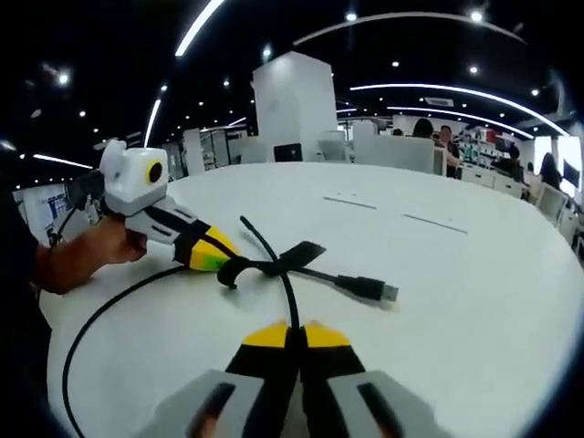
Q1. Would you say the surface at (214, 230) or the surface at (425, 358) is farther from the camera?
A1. The surface at (214, 230)

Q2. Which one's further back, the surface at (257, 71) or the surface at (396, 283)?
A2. The surface at (257, 71)

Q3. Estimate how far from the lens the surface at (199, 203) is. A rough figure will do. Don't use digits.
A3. Four hundred ninety-three millimetres

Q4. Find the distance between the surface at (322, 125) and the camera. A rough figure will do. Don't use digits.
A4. Two thousand eight hundred six millimetres

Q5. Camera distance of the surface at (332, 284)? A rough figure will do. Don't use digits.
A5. One hundred sixty-seven millimetres

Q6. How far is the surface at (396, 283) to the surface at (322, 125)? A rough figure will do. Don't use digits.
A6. Three thousand two hundred twenty-four millimetres

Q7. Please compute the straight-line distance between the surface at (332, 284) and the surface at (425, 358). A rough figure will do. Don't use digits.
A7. One hundred five millimetres

